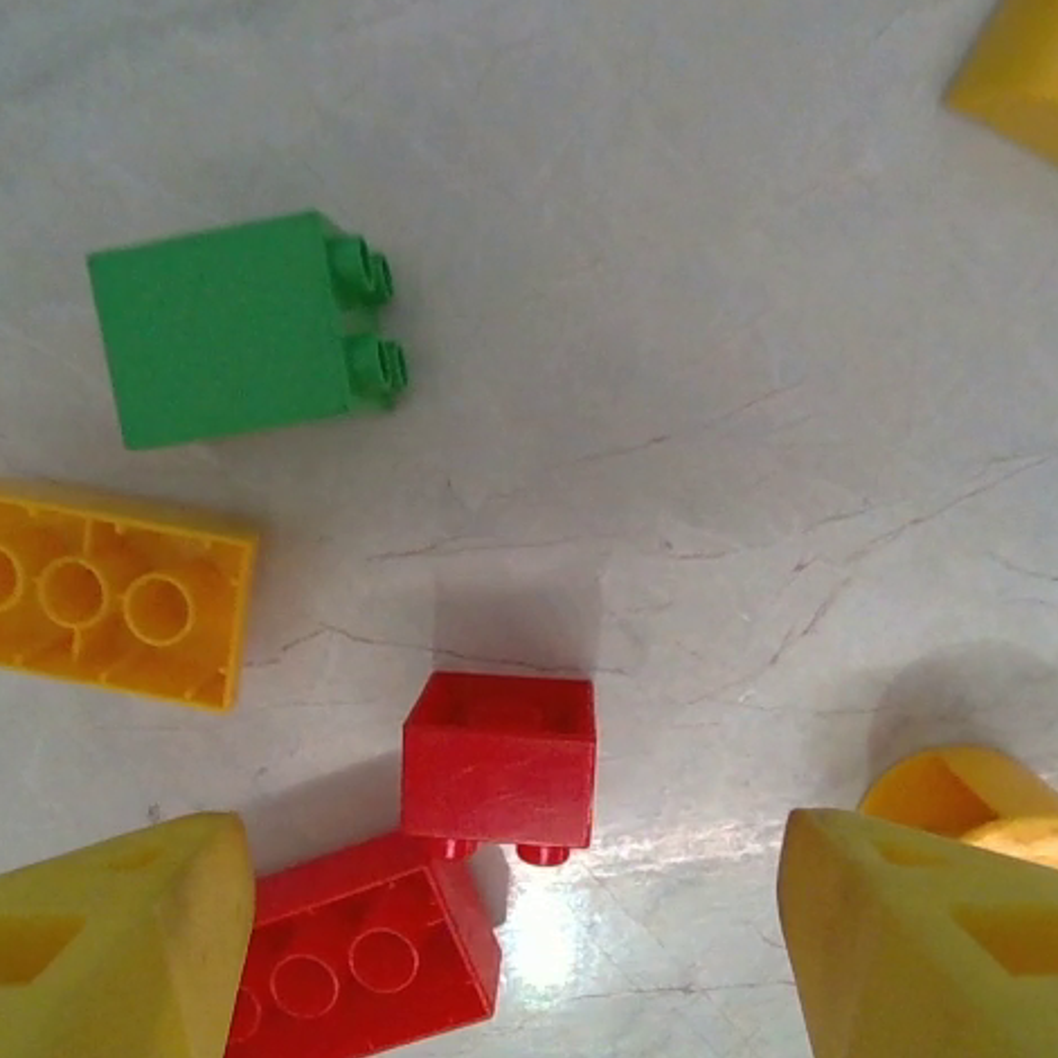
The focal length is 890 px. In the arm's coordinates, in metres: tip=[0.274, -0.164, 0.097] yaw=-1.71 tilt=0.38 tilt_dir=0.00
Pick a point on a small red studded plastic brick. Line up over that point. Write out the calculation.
Small red studded plastic brick: pixel (500, 759)
Where the gripper would land: (528, 710)
Offset right in the image ≈ -0.004 m
Offset up in the image ≈ -0.007 m
Image right, in the arm's axes = (cos(yaw), sin(yaw)) = (cos(-1.71), sin(-1.71)) = (-0.139, -0.990)
Image up, in the arm's axes = (-sin(yaw), cos(yaw)) = (0.990, -0.139)
Move = offset right × image right + offset up × image up = -0.004 × (-0.139, -0.990) + (-0.007) × (0.990, -0.139) = (-0.006, 0.005) m
Goal = tip + move = (0.274, -0.164) + (-0.006, 0.005) = (0.268, -0.159) m
Length of the move = √((-0.006)² + 0.005²) = 0.008 m
Lined up before moving (within 0.02 m)? 0.008 < 0.02, so yes
